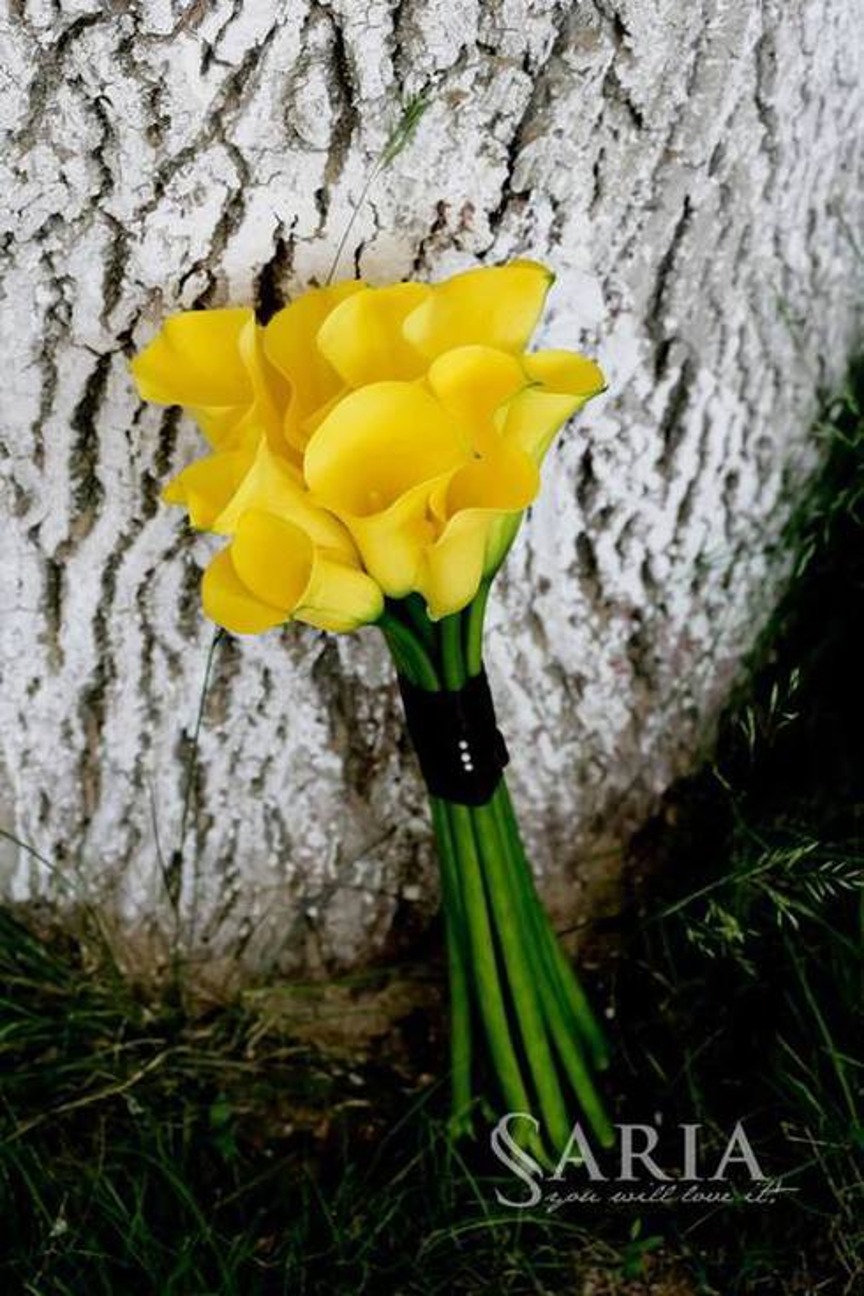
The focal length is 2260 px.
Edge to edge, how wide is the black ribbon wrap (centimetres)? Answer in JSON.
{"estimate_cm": 3.7}
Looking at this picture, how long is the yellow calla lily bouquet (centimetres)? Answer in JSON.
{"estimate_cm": 35.8}
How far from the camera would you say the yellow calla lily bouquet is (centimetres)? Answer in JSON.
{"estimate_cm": 90.3}
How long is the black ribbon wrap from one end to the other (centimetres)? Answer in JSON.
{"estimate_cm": 6.6}
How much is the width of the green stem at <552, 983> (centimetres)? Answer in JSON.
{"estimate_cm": 1.1}
